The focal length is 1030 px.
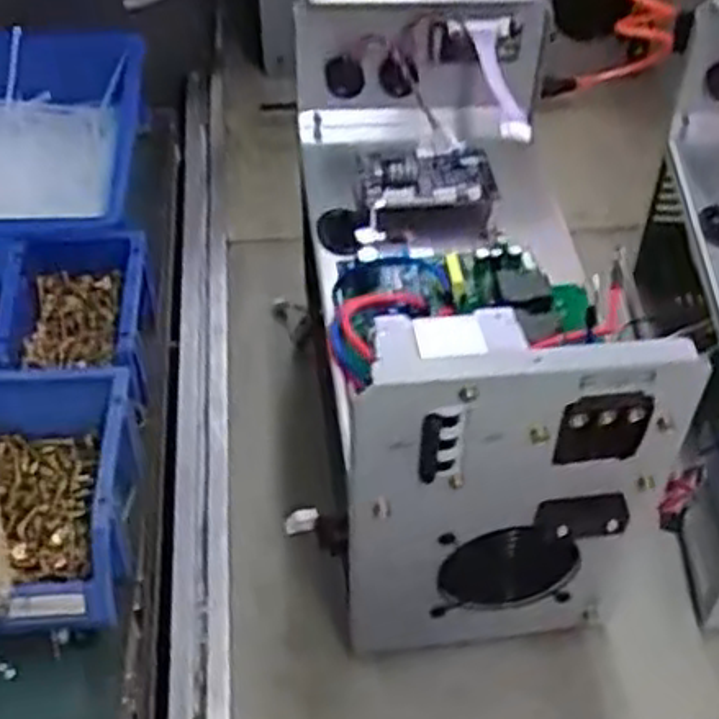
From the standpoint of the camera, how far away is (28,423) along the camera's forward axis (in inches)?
29.66

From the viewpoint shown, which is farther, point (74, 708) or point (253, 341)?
point (253, 341)

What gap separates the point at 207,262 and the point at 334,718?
1.629 ft

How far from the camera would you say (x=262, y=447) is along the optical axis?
79.9 cm

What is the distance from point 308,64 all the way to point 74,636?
16.53 inches

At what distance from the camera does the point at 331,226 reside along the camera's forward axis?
732 mm

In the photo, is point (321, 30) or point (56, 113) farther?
point (56, 113)

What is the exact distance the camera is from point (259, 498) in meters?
0.759

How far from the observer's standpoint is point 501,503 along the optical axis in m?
0.563

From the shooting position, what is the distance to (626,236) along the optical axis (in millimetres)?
985

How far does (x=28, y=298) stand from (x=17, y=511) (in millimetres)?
199

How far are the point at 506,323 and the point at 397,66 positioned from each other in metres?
0.267

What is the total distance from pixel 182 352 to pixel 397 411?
1.517ft

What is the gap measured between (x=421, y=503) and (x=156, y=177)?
1.966 ft

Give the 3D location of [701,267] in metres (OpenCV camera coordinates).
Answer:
(0.243, -0.064, 0.721)

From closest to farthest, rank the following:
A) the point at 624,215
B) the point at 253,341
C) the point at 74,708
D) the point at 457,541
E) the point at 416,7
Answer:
the point at 457,541, the point at 74,708, the point at 416,7, the point at 253,341, the point at 624,215

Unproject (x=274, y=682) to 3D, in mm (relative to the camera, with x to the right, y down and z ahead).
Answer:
(-56, 215, 676)

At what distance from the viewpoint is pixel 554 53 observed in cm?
112.5

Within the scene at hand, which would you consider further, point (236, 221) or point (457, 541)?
point (236, 221)

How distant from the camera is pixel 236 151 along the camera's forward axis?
1104 millimetres

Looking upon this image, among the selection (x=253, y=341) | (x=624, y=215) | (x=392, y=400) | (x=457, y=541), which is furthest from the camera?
(x=624, y=215)

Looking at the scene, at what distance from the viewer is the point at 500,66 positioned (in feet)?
2.465

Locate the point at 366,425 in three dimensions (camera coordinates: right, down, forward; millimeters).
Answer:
(4, 33, 504)
